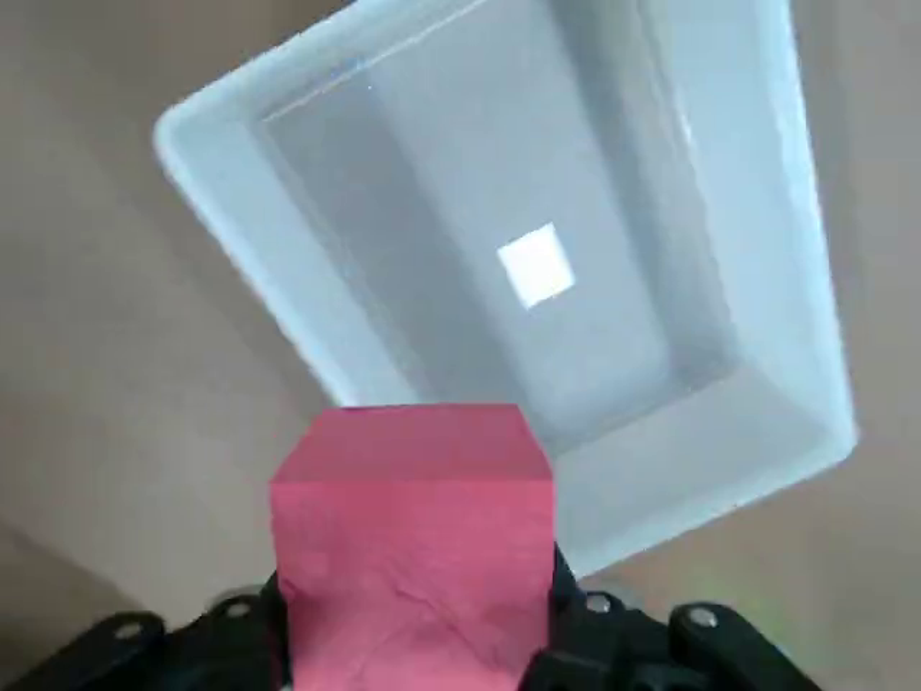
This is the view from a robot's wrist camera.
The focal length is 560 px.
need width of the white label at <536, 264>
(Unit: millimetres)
38 millimetres

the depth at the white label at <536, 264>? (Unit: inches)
The depth is 14.0 inches.

